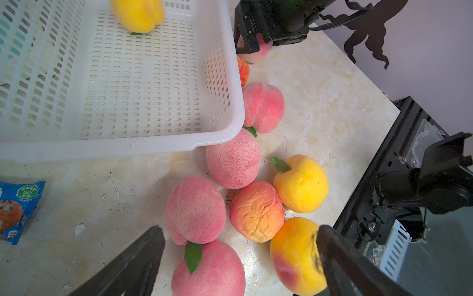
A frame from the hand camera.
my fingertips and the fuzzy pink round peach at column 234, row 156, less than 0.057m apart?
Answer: no
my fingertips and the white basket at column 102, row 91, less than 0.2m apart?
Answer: no
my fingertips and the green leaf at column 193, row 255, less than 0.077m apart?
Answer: no
